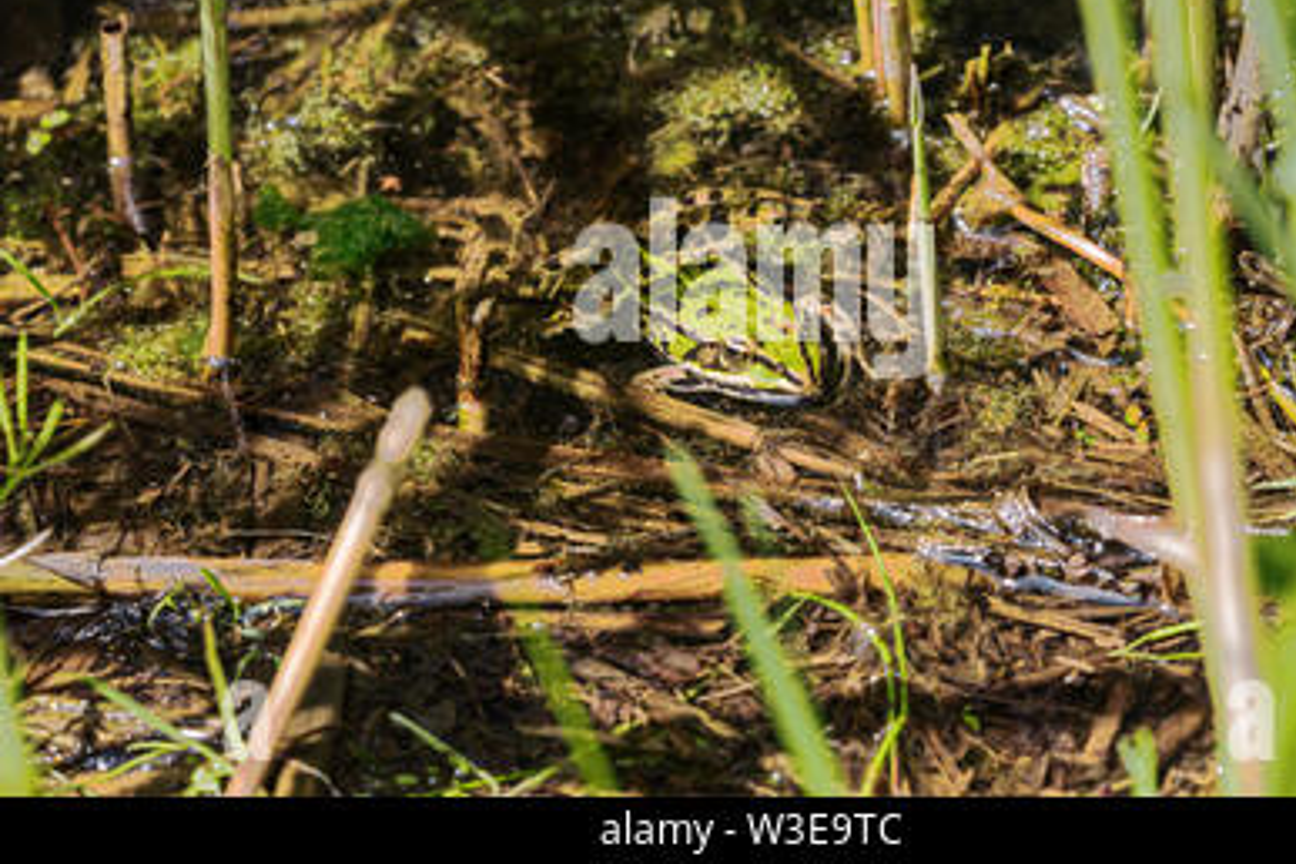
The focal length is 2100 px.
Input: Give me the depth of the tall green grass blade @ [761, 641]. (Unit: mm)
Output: 466 mm.
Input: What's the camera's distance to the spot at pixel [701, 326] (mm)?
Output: 669 mm.
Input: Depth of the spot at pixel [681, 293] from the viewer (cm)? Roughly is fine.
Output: 68 cm.
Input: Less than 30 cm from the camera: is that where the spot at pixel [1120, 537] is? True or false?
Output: False.
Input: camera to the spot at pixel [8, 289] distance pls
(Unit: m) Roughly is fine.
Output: 0.69 m.
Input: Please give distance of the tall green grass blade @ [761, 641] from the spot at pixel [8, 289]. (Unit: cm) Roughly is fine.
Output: 35 cm.
